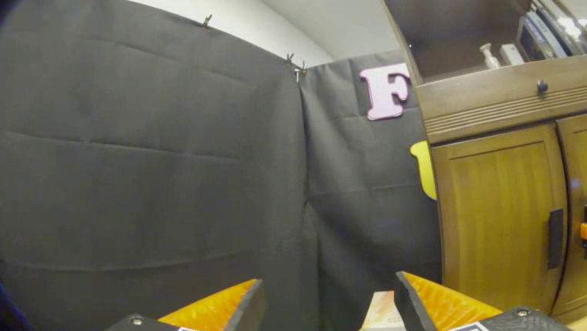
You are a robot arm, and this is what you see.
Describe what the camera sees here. A dark cloth backdrop hangs across most of the view, held up by clips along its top edge. On the right is a wooden cabinet with doors, a drawer and an open shelf holding a few items. Two orange and black gripper fingers reach in from the bottom.
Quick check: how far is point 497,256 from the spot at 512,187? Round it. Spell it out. thirteen centimetres
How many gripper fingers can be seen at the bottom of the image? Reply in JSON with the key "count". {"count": 2}
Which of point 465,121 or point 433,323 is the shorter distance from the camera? point 433,323
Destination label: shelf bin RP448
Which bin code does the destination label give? The destination label gives bin code RP448.
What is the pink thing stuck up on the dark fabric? A letter F
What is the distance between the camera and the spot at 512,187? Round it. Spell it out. twenty-seven centimetres
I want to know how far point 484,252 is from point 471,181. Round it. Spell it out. fourteen centimetres
